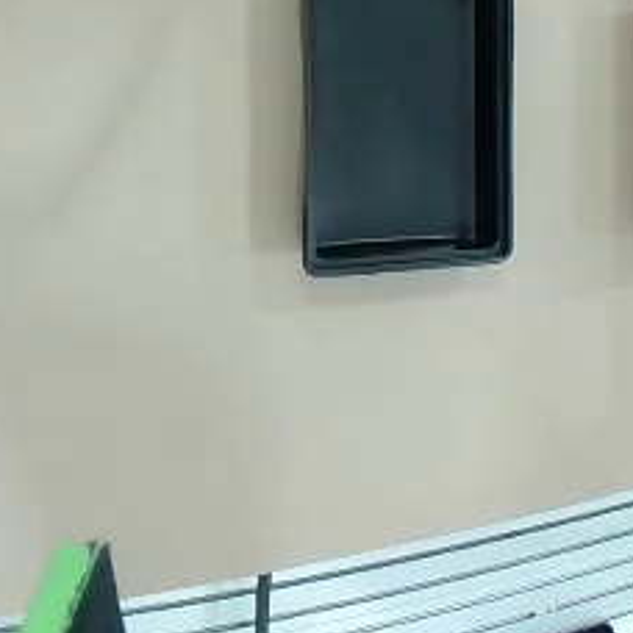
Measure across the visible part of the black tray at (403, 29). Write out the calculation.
Physical size ≈ 12.7 cm
Opposite edges: (306, 111), (509, 111)
Size in the image = 509 - 306 = 203 px
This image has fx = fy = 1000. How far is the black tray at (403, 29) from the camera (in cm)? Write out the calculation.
Depth = focal length × physical size / size in the image = 1000 × 12.7 / 203 = 62.6 cm
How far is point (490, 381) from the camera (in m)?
0.670
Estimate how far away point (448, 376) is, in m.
0.656
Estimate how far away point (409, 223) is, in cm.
62.7
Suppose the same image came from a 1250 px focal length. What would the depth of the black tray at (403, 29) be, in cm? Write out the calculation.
Depth = focal length × physical size / size in the image = 1250 × 12.7 / 203 = 78.2 cm
